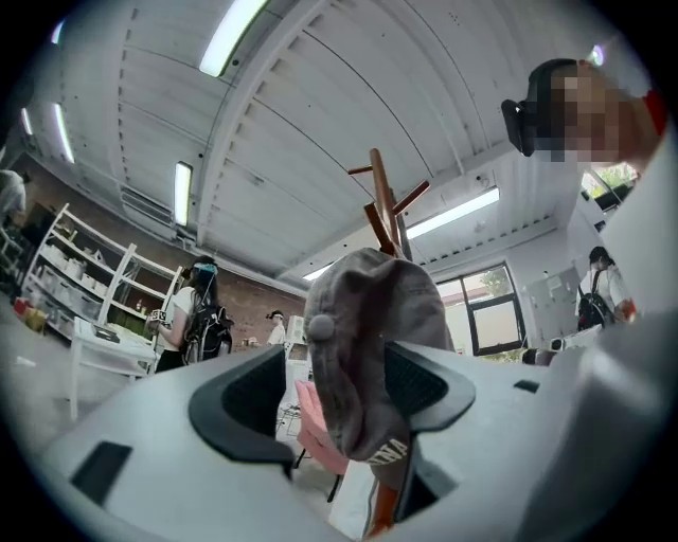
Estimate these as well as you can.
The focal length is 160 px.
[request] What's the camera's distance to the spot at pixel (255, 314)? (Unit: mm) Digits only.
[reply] 3019
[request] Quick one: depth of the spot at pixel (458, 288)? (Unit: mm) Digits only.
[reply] 2680
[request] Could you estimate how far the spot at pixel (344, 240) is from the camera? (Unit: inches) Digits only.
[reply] 85.9
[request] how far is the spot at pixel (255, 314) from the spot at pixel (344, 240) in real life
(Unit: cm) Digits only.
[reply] 239.7
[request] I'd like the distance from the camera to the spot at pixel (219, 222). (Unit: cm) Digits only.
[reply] 221.2
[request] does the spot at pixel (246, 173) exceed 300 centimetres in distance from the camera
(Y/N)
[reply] N
